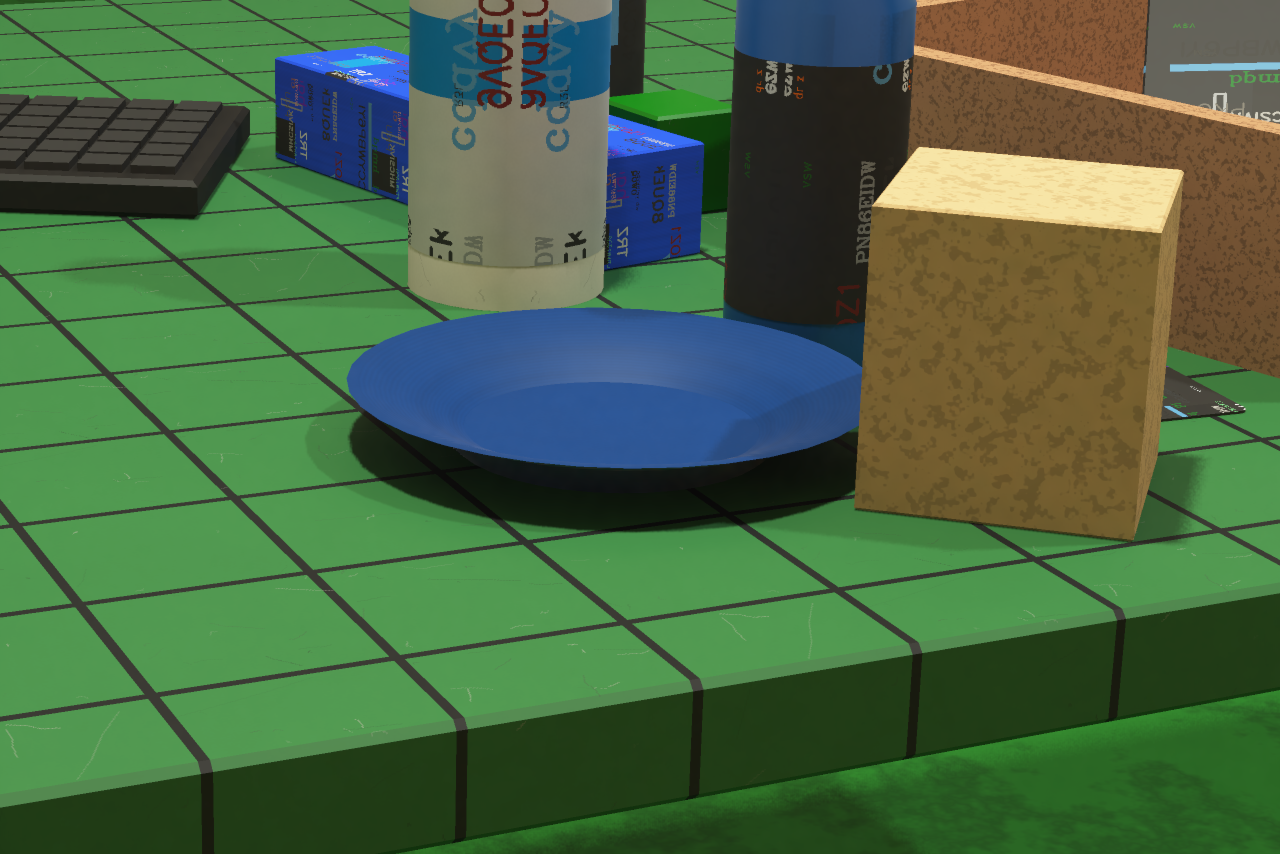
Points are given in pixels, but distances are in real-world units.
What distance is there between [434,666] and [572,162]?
0.305 m

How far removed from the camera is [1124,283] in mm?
740

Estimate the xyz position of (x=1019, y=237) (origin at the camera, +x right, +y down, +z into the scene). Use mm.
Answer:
(96, -48, 743)

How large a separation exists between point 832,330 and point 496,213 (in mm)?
120

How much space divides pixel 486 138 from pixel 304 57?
0.219 m

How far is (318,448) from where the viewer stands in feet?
2.658

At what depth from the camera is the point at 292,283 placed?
38.13 inches

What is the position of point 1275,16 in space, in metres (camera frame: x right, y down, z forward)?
(0.224, -0.145, 1.033)

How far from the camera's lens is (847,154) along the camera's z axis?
87.3 centimetres

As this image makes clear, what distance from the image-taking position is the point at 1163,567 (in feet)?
2.439

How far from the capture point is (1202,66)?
1025 millimetres

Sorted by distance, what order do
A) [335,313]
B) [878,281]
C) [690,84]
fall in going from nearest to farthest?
[878,281], [335,313], [690,84]

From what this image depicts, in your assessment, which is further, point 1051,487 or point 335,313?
point 335,313

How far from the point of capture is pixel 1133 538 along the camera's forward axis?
759 mm

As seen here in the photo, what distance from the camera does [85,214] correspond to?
1.045 metres

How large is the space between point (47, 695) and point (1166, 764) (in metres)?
1.649

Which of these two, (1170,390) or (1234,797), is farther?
(1234,797)

